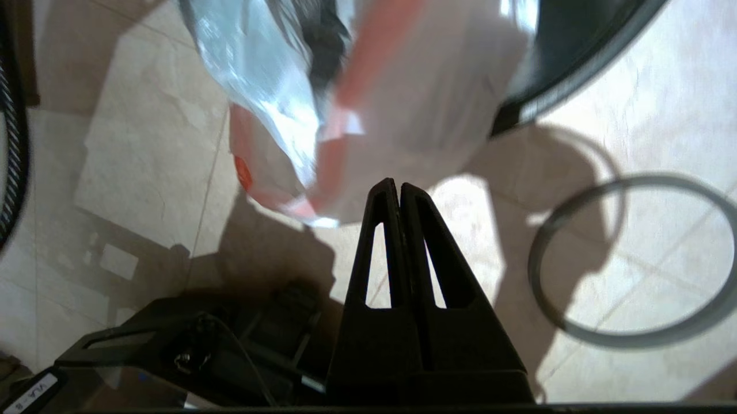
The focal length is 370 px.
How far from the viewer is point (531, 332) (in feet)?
1.796

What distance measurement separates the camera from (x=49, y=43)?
533 millimetres

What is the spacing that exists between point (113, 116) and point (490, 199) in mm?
560

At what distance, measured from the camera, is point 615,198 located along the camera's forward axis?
1.464 ft

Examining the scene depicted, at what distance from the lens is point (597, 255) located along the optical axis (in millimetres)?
479

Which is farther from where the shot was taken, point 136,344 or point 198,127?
point 198,127

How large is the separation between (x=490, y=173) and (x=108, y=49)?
1.788 feet

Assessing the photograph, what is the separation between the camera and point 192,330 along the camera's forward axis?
39.2 centimetres

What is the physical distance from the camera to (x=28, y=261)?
725mm

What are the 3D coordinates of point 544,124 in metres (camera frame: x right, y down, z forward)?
(0.207, -0.100, 0.435)

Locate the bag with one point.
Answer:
(369,86)

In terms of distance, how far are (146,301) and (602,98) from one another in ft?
2.588

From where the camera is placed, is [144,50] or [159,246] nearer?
[144,50]

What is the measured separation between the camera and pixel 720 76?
1.246 ft

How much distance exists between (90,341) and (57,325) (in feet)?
1.507

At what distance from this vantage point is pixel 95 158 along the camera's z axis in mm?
595

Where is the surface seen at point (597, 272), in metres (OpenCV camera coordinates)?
(0.302, 0.084, 0.488)

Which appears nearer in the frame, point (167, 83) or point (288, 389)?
point (288, 389)
